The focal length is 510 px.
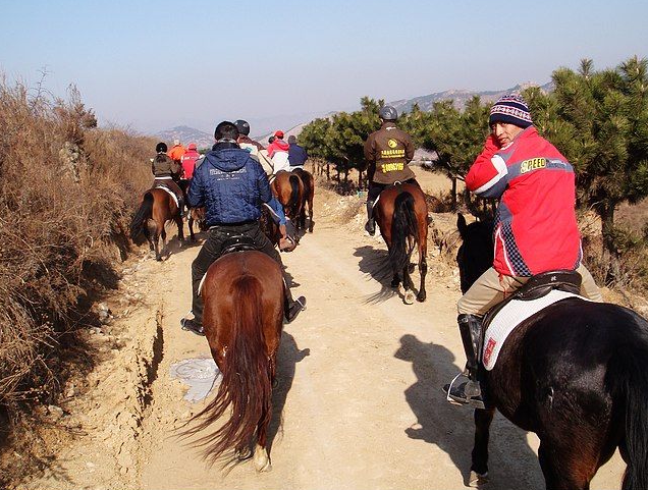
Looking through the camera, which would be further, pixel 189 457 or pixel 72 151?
pixel 72 151

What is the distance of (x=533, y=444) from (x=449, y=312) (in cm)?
336

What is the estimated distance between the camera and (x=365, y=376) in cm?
602

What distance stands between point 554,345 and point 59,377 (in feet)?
16.2

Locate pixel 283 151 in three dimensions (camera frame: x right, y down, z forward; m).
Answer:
(-1.03, -2.40, 12.97)

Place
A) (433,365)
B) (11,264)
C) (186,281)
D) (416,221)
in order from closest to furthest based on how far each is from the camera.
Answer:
(11,264)
(433,365)
(416,221)
(186,281)

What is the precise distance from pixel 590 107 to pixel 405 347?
5732mm

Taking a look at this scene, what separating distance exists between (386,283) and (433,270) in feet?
3.94

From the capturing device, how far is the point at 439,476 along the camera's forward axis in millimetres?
4274

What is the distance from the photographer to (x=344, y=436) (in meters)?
4.84

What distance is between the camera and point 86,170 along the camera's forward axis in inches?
474

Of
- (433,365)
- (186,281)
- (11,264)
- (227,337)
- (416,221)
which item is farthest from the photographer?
(186,281)

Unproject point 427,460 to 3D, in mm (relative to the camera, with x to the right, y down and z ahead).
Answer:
(895, 1868, 4464)

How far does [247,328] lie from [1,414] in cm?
230

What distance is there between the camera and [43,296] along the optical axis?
570 centimetres

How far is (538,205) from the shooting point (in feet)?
10.4

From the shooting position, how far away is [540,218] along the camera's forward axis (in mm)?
3161

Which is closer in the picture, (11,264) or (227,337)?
(227,337)

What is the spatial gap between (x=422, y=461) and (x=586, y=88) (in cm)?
773

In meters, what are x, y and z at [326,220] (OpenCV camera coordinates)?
(0.08, -0.82, 16.91)

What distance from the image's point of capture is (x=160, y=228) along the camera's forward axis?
11.5 m

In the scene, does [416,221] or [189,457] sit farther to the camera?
[416,221]

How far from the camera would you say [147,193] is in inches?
455
